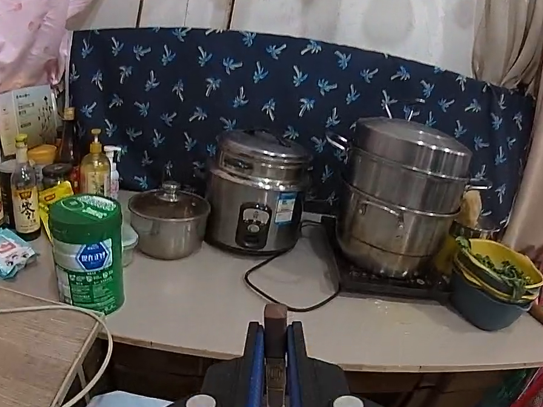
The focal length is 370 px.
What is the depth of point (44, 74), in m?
0.849
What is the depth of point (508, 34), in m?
0.904
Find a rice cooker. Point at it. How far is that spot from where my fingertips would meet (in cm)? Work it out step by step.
Where the fingertips would meet: at (274, 332), depth ≈ 13.1 cm
Rice cooker: at (257, 199), depth ≈ 81.4 cm
Forward = object depth - fingertip depth = 81.4 - 13.1 = 68.3 cm
Right of the fingertips ≈ -3.8 cm
Down from the fingertips ≈ -11.2 cm
Distance = √(forward² + right² + down²) = √(68.3² + (-3.8)² + (-11.2)²) = 69.3 cm
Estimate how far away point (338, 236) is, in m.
0.874
